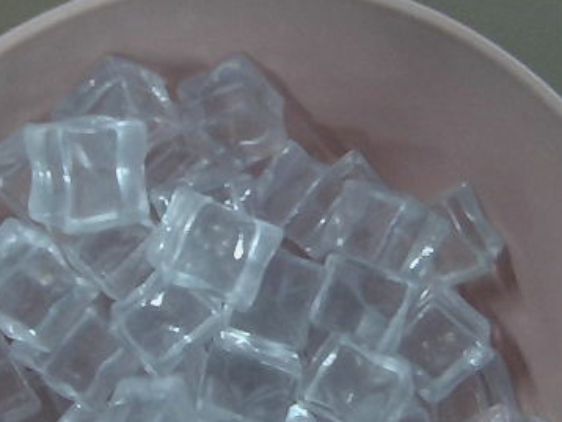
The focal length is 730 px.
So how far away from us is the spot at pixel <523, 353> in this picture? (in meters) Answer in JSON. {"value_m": 0.214}
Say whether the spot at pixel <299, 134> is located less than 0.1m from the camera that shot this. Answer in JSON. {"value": false}
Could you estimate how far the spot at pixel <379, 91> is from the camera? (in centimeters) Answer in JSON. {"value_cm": 20.0}
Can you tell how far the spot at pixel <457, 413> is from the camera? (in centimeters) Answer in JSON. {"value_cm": 20.3}
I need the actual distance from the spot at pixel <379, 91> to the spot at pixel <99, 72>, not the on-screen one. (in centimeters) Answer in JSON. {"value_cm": 7.4}
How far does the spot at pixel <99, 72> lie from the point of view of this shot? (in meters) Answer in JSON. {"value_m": 0.181}
